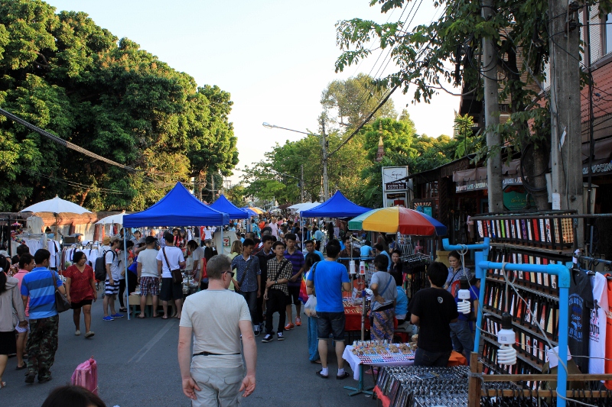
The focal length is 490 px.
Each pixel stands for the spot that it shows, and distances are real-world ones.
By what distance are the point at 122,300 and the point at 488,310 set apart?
953 cm

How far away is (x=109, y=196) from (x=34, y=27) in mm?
9514

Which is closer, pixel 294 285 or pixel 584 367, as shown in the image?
pixel 584 367

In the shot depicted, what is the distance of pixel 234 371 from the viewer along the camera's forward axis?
13.4ft

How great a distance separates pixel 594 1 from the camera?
665 centimetres

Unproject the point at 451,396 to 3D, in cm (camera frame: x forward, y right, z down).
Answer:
(439, 132, 175)

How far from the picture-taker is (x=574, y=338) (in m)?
4.12

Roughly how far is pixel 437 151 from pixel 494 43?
14.7 m

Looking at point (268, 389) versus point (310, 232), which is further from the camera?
point (310, 232)

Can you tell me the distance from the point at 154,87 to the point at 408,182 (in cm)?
1707

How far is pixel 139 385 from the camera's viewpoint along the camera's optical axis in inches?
263

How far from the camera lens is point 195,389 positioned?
13.2 feet

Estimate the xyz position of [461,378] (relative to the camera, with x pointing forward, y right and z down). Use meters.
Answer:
(4.82, 1.55, 1.74)

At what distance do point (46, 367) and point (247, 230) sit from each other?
75.1ft

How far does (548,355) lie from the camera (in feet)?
11.1

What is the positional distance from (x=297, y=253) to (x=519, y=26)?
18.4 feet

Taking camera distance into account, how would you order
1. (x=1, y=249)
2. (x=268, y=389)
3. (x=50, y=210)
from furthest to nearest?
(x=50, y=210)
(x=1, y=249)
(x=268, y=389)

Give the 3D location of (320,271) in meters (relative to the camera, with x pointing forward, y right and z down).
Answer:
(6.89, 0.20, 0.97)

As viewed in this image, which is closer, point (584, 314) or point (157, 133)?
point (584, 314)

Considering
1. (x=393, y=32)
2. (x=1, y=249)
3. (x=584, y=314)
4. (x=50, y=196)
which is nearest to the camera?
(x=584, y=314)

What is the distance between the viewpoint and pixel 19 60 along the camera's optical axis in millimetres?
24328

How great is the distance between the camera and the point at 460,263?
25.5 feet

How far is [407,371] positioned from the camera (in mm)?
5133
